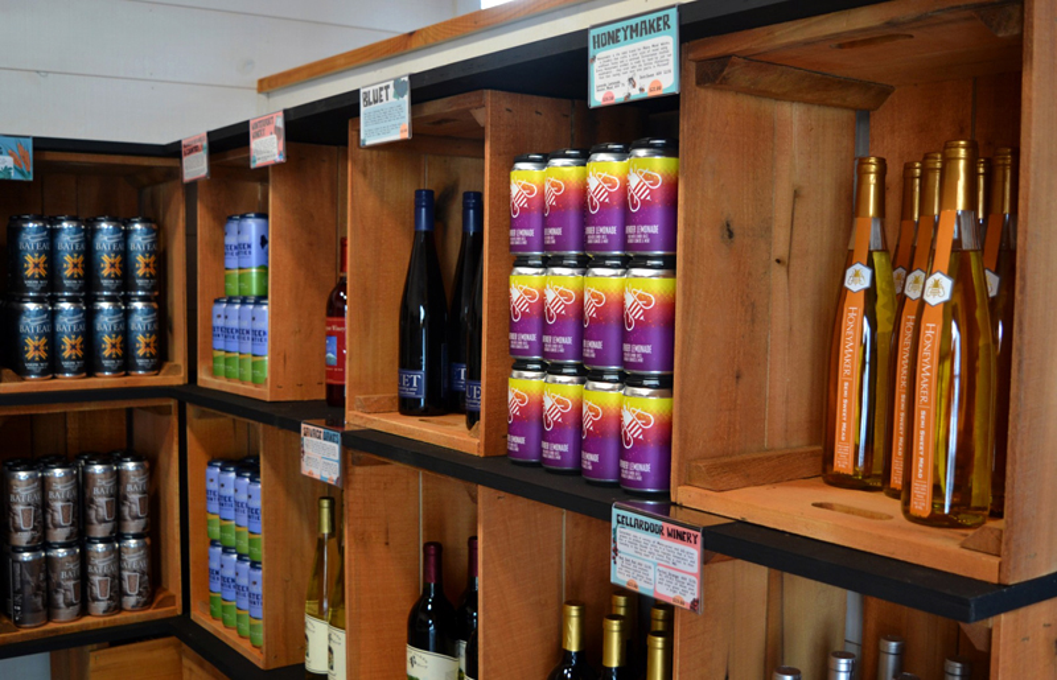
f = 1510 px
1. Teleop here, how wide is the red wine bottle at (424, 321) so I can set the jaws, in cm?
6.1 cm
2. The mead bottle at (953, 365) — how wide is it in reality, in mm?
68 mm
